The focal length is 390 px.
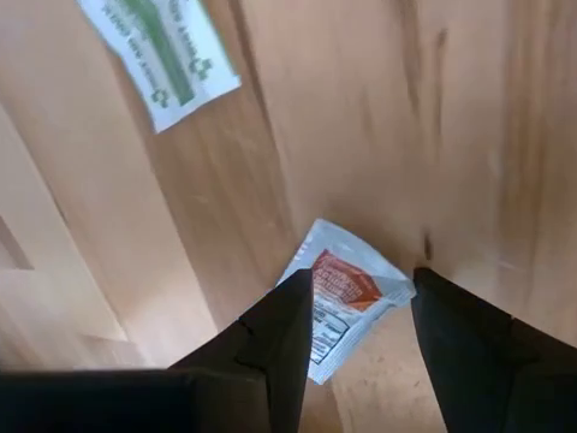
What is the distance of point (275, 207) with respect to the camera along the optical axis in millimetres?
112

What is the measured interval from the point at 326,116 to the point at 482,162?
0.124 feet

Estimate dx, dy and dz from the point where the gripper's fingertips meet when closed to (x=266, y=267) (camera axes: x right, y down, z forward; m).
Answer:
(-0.028, -0.003, 0.016)

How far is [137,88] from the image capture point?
0.365 ft

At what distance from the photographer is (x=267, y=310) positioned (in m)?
0.079

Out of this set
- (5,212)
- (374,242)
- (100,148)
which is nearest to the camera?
(374,242)

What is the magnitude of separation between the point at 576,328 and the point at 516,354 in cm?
5.3

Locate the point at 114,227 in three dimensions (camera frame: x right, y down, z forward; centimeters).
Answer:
(-6.0, 0.4, 14.3)

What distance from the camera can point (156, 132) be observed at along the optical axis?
0.379 feet

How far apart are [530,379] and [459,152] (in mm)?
51

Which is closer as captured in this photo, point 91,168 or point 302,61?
point 302,61

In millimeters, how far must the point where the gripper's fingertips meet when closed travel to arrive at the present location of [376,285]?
4

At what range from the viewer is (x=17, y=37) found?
0.118 meters

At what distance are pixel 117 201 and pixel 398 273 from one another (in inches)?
3.71

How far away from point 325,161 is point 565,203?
0.056m

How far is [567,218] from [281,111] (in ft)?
0.233

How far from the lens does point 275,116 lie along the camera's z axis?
0.099 meters

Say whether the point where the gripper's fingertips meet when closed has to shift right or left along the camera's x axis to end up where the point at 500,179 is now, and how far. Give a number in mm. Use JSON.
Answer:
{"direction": "right", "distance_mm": 27}

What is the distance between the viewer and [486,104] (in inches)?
3.07

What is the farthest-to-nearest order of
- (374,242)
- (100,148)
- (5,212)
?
(5,212), (100,148), (374,242)

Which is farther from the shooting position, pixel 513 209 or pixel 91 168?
pixel 91 168

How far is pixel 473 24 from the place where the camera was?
72mm

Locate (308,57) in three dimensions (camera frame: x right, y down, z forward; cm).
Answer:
(0.5, -3.6, 8.8)

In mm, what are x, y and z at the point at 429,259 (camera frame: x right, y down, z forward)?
(37, 11, 100)

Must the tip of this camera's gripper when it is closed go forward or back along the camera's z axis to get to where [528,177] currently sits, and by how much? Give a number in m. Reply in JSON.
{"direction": "back", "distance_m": 0.027}

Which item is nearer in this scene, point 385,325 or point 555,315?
point 555,315

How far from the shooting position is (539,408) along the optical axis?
4.9 cm
